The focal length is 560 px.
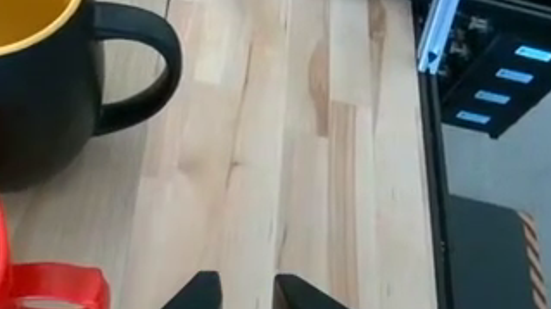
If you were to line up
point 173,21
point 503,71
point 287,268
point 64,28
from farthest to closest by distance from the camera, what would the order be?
point 503,71 > point 173,21 > point 287,268 > point 64,28

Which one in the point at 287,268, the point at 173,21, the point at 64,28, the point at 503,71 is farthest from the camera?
the point at 503,71

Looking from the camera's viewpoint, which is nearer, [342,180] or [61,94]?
[61,94]

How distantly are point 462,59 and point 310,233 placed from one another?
397mm

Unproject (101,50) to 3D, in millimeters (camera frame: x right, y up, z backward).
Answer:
(-77, 45, -241)

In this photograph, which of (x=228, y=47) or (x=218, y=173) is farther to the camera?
(x=228, y=47)

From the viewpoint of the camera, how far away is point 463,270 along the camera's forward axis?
1.669 feet

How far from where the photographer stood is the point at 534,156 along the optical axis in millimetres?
1871

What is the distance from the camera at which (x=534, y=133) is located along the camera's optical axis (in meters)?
1.93

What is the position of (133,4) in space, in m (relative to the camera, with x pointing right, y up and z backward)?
(-0.094, 0.099, -0.367)

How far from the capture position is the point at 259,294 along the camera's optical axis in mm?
440

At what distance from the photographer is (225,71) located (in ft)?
1.83

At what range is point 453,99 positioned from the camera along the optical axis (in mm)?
824

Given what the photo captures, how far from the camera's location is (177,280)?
0.42 m

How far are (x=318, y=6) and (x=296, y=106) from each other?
0.498ft

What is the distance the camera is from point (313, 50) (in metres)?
0.61

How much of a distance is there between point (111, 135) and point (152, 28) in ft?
0.29

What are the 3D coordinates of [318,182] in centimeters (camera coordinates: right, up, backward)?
(3.7, -2.6, -51.8)

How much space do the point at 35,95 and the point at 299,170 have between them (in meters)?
0.34

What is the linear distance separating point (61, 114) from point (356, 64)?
0.43 m

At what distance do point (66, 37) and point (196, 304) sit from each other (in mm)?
151

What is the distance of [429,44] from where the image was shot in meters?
0.64

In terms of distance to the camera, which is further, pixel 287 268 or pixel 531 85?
pixel 531 85
